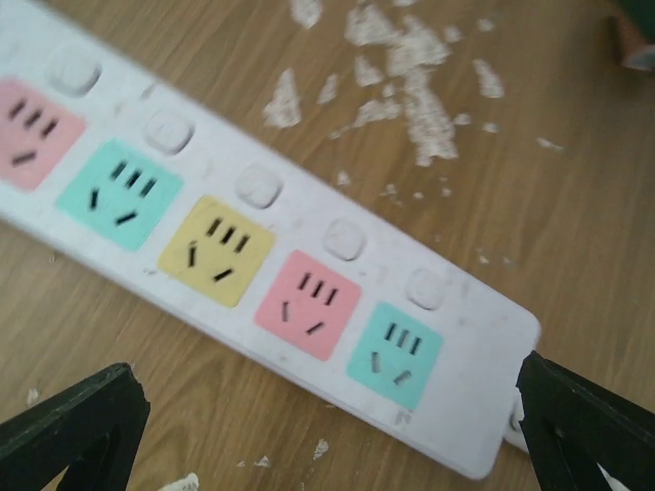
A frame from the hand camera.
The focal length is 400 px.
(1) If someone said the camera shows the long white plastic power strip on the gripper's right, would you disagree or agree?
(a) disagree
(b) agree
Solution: a
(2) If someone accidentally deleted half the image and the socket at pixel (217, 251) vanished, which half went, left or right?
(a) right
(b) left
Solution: b
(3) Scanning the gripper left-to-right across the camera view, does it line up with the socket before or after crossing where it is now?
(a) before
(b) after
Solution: a
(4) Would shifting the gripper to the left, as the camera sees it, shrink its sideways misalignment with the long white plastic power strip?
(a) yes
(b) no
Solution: a
